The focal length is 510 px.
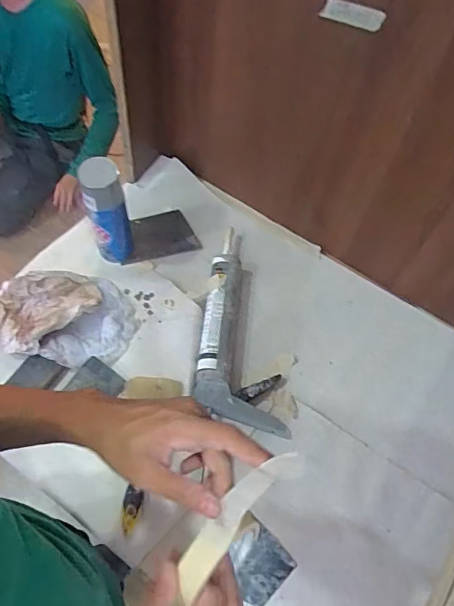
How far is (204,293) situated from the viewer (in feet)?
2.888

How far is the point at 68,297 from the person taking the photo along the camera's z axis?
86.6cm

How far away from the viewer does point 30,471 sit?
750 mm

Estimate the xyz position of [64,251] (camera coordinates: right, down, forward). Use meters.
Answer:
(-0.312, -0.099, 0.958)

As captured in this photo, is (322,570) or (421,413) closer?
(322,570)

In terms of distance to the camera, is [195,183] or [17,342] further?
[195,183]

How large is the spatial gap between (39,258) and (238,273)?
0.380 m

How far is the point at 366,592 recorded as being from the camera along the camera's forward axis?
2.263 ft

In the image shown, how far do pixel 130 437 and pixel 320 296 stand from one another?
0.598 metres

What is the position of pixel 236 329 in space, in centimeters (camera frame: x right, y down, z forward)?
(1.5, 4.5, 85.5)

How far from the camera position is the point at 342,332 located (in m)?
0.900

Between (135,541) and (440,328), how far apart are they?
2.008 ft

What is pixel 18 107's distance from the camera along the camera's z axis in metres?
1.897

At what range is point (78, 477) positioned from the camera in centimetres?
75.6

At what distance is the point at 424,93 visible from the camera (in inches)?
26.99

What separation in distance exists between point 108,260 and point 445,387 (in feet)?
2.050

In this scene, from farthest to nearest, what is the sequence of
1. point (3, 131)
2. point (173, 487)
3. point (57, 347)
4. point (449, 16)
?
point (3, 131)
point (57, 347)
point (449, 16)
point (173, 487)

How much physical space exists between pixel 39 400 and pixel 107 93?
1.631 metres

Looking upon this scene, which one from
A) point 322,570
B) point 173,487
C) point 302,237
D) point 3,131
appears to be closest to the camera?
point 173,487

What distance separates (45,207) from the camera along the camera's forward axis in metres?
2.055

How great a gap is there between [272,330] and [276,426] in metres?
0.171

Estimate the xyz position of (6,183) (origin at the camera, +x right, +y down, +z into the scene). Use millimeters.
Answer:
(-891, -483, 2011)
